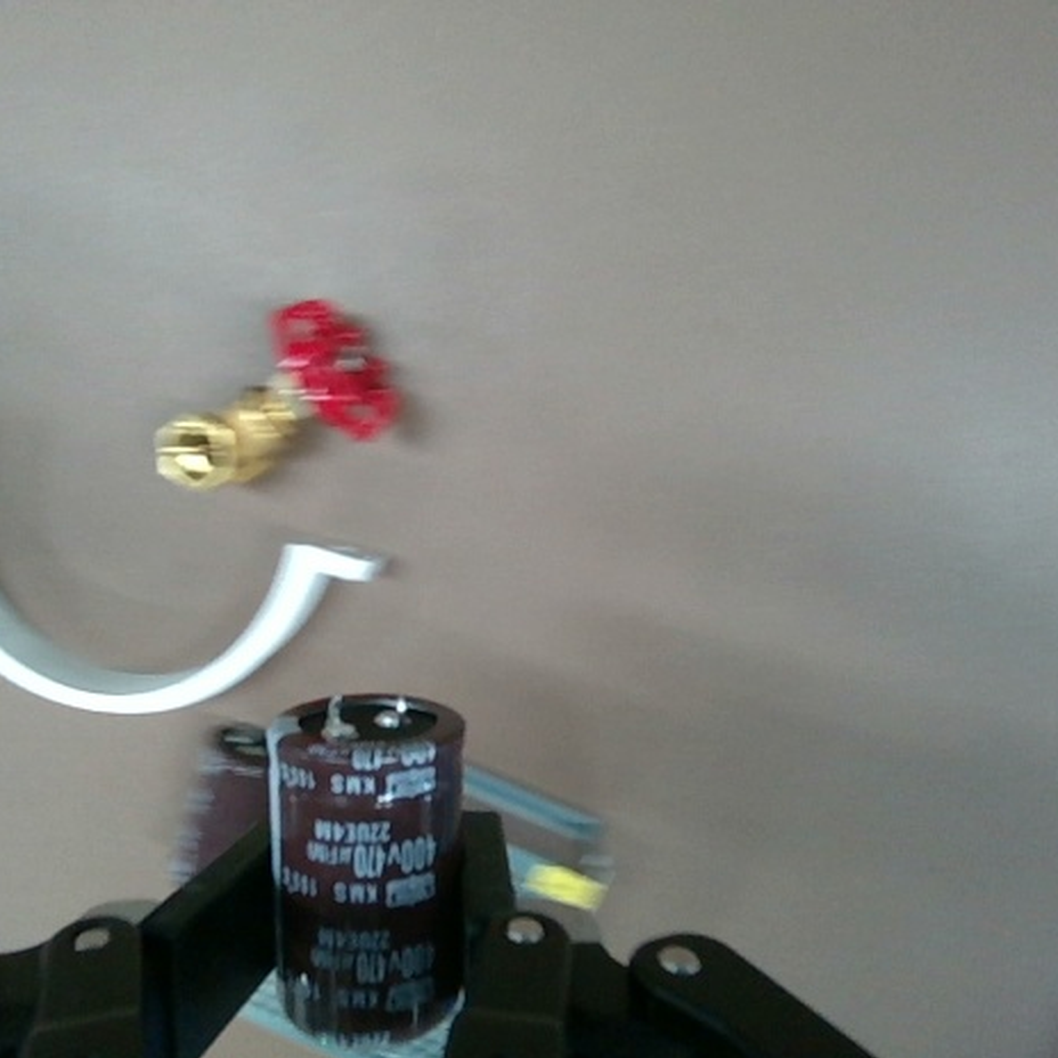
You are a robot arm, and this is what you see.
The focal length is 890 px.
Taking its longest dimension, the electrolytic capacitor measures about 5.1 centimeters.
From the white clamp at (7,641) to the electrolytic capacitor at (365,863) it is 26.6 centimeters.
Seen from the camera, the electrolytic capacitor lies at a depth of 12.6 centimeters.
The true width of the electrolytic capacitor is 2.8 centimeters.
